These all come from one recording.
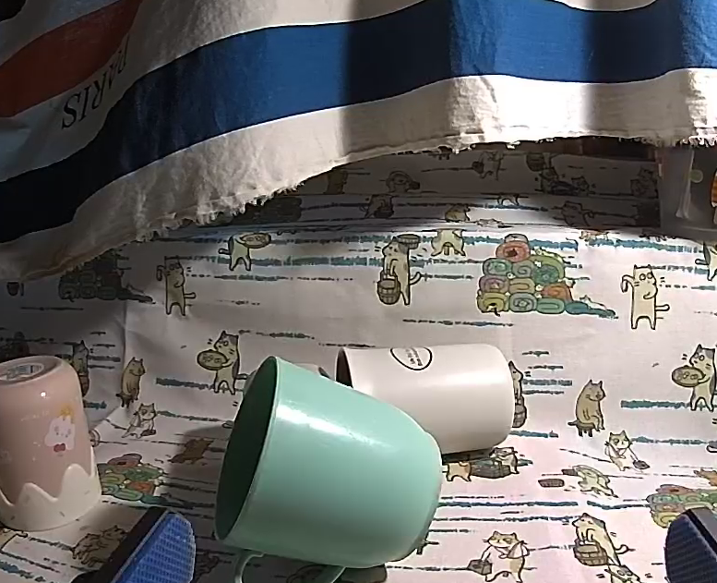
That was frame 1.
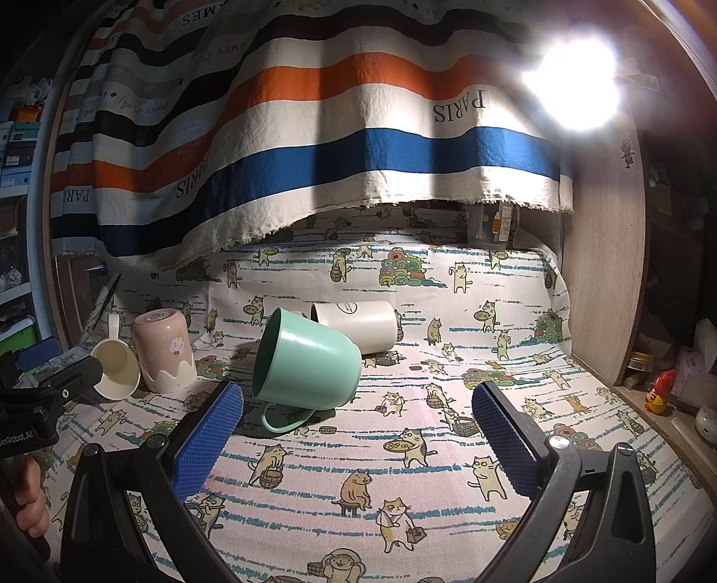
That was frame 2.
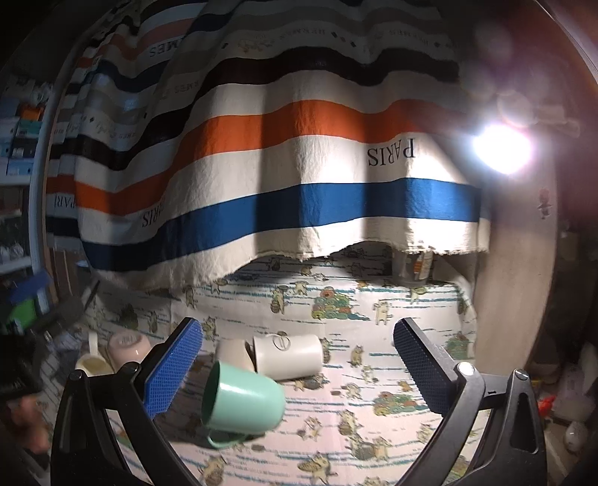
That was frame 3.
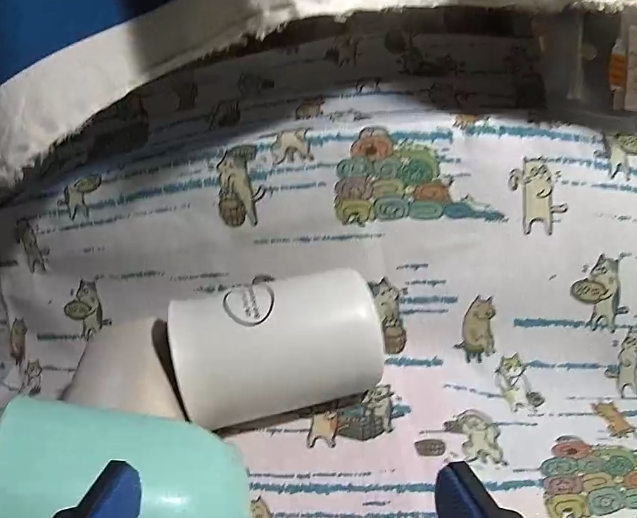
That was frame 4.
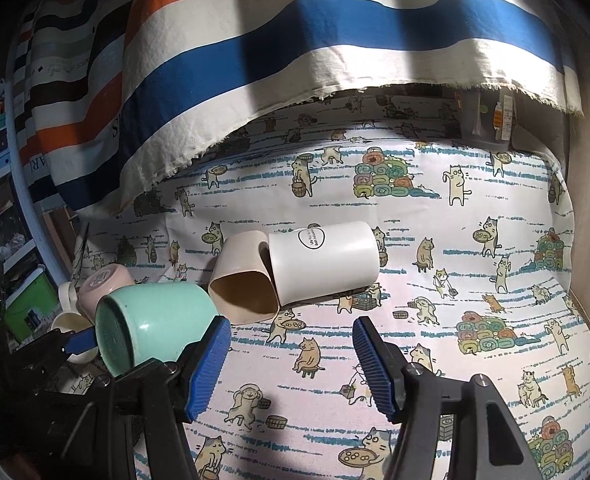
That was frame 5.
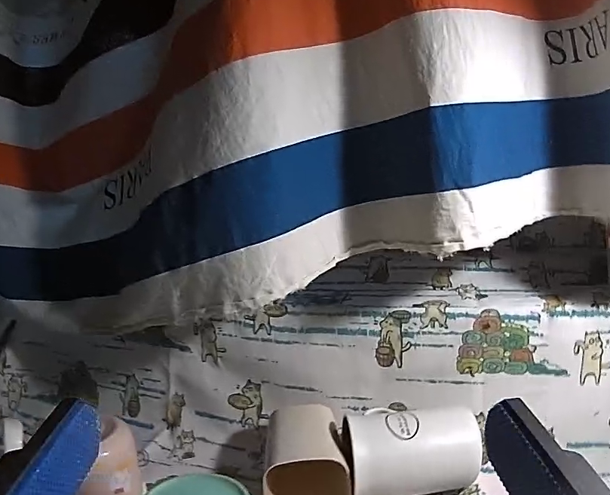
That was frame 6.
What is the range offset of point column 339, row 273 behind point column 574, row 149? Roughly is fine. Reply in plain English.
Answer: By about 161 mm.
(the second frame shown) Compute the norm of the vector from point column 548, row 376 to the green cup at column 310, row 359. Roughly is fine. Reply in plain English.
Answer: They're about 315 mm apart.
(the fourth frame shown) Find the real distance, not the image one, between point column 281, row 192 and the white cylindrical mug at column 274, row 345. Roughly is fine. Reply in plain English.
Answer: approx 109 mm
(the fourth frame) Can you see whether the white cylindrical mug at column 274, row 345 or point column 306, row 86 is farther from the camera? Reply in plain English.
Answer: Point column 306, row 86 is the farther one.
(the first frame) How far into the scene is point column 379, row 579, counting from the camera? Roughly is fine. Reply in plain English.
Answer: Approximately 251 mm.
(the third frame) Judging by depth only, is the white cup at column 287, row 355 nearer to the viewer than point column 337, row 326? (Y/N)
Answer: Y
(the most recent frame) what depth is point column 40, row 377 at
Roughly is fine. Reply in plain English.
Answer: It's 543 mm away.
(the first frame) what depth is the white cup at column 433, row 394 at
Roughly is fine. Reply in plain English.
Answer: 351 mm.
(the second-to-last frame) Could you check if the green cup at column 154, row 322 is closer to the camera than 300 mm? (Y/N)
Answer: Y
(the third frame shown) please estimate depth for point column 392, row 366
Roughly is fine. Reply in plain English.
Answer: Looks like 375 mm.
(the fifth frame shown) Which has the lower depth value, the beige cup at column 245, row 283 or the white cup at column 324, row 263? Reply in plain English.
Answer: The white cup is closer.
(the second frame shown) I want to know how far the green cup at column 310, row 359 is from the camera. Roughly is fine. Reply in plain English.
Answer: It's 224 mm away.
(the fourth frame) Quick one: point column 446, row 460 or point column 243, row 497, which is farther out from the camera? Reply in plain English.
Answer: Point column 446, row 460 is the farther one.
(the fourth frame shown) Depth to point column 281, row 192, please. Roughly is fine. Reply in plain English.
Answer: Somewhere near 278 mm.
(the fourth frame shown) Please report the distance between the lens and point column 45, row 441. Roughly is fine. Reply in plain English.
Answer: I'd say 105 mm.
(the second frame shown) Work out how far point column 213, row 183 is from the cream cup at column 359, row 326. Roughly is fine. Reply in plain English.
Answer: Estimated: 284 mm.
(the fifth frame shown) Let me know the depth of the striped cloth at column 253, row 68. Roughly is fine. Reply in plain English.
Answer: Approximately 219 mm.
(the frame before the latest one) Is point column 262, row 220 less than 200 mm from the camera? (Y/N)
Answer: N
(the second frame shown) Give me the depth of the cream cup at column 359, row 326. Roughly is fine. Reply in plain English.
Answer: Estimated at 359 mm.
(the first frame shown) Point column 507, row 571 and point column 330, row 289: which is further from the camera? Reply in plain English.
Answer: point column 330, row 289
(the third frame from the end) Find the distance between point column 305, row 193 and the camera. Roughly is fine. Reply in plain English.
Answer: That's 276 mm.
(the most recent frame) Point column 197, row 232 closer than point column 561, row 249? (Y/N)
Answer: Y
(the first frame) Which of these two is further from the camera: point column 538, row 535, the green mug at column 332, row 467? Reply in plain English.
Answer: Point column 538, row 535 lies farther out.
